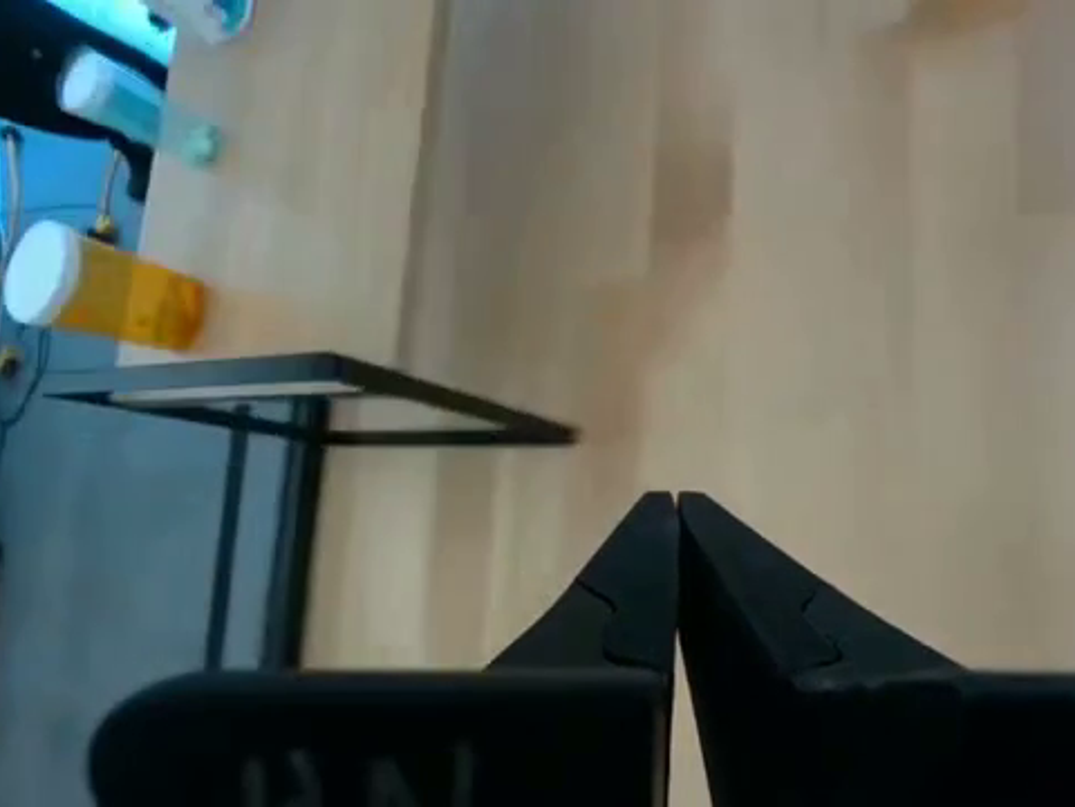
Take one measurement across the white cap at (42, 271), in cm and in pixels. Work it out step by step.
Real span ≈ 4.5 cm
Opposite edges: (18, 321), (65, 227)
Apparent span = √((65 - 18)² + (321 - 227)²) = 105 px
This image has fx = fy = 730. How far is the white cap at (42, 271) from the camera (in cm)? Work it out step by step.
Depth = focal length · real span / apparent span = 730 · 4.5 / 105 = 31.3 cm
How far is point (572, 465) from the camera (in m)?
0.415
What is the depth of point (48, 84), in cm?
177.4
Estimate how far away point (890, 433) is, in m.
0.339
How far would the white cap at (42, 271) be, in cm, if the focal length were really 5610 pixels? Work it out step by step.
Depth = focal length · real span / apparent span = 5610 · 4.5 / 105 = 240.4 cm
